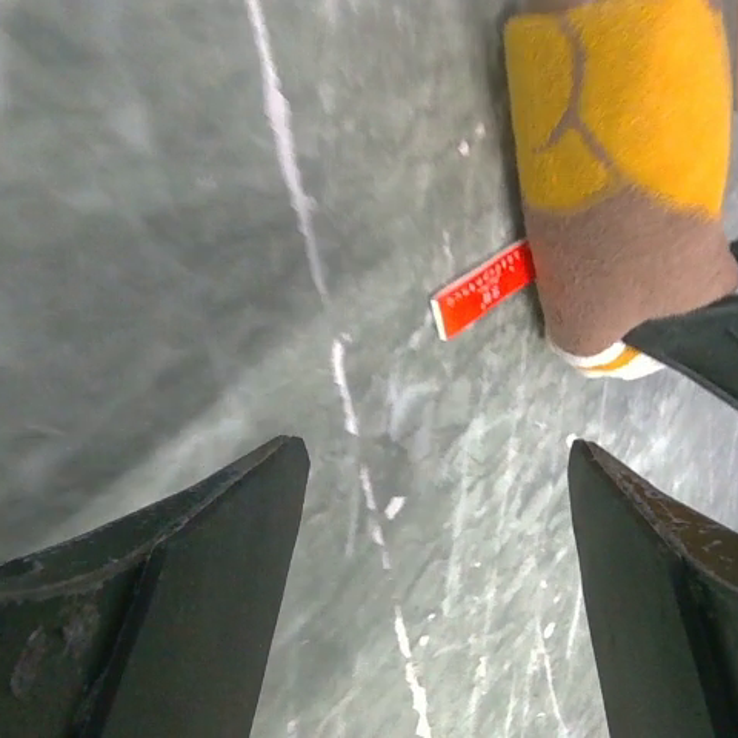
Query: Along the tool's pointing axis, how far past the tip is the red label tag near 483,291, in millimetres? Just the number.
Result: 93
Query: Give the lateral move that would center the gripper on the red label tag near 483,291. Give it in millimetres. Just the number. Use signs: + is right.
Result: 13
